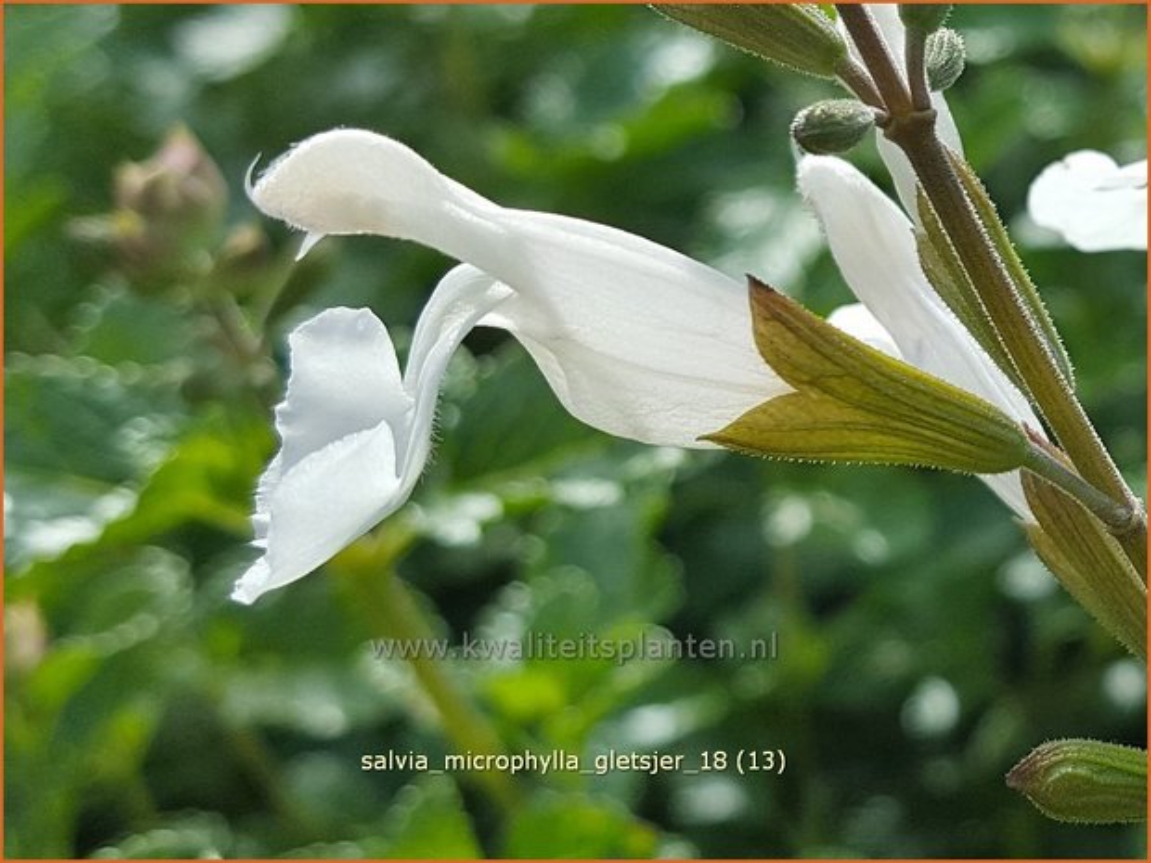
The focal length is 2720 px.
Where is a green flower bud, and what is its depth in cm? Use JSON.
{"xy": [1085, 782], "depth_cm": 10.6}
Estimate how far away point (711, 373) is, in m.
0.11
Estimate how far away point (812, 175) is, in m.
0.12
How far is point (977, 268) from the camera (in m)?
0.10
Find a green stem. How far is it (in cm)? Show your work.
Position in the image: (1020, 327)
Edges: (905, 123), (1142, 568)
Size in pixels = sqrt((1142 - 905)**2 + (568 - 123)**2) = 504 px
Real size ~ 1.9 cm
Depth = focal length * real size / size in pixels = 2720 * 1.9 / 504 = 10.3 cm
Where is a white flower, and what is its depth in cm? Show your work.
Position in the image: (524, 286)
Edges: (290, 381), (741, 292)
Size in pixels = sqrt((741 - 290)**2 + (381 - 292)**2) = 460 px
Real size ~ 1.9 cm
Depth = focal length * real size / size in pixels = 2720 * 1.9 / 460 = 11.2 cm
